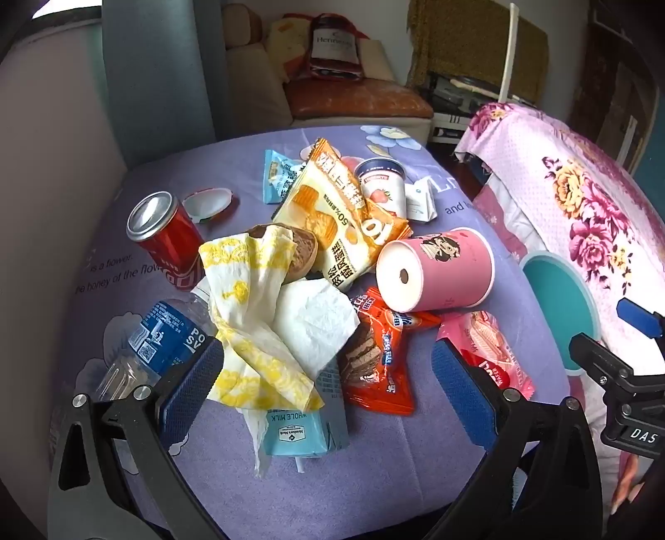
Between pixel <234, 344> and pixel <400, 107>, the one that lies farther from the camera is pixel <400, 107>.
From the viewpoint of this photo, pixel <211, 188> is 36.7 cm away.
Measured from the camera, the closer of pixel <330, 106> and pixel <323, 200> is pixel <323, 200>.
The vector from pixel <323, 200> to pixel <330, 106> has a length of 86.4 cm.
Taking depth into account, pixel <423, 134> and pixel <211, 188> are 100.6 cm apart.
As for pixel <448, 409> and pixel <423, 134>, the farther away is pixel <423, 134>.
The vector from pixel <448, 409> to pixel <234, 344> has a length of 18.4 cm.
